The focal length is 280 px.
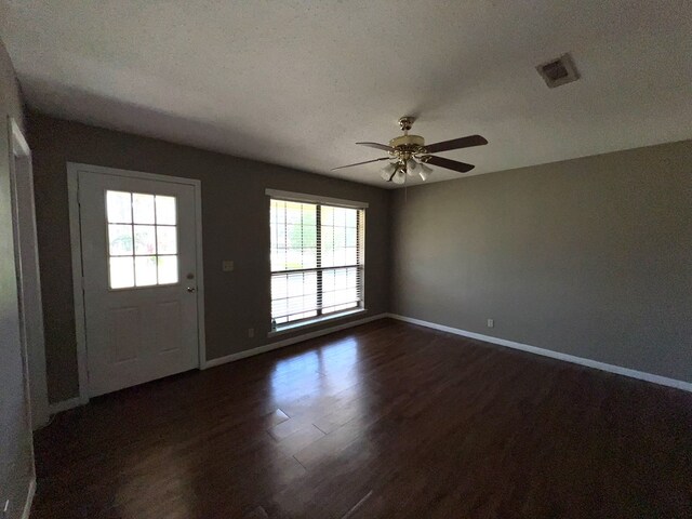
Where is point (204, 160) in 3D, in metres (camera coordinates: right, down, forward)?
(-1.57, -1.10, 3.11)

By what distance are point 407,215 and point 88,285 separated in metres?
4.38

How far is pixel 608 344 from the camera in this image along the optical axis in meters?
3.18

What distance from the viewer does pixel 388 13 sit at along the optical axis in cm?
125

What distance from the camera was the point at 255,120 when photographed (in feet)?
7.63

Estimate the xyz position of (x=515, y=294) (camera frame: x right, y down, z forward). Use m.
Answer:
(2.34, 0.49, 3.87)

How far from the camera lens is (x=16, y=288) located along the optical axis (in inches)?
59.2

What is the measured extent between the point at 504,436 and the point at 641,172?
121 inches

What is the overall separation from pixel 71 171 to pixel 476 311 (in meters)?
4.92

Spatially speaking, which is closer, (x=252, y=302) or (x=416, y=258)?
(x=252, y=302)

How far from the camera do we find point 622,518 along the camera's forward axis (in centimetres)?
147

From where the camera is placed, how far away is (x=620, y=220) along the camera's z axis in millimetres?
3076

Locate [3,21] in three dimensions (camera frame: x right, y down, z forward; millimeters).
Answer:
(-1575, -1097, 1289)

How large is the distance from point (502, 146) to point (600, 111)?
0.84 meters

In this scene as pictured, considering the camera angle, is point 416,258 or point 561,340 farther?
point 416,258

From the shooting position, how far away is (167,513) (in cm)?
148

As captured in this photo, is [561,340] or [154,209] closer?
[154,209]

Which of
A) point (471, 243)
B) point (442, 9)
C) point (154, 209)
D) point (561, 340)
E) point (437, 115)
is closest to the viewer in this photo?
point (442, 9)

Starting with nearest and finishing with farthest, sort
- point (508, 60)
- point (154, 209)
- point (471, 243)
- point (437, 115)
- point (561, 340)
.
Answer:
point (508, 60), point (437, 115), point (154, 209), point (561, 340), point (471, 243)

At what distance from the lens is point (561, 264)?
3.48m

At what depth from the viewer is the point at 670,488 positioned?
1.66 metres

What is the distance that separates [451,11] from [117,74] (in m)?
1.92

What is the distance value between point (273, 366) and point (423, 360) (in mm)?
1802
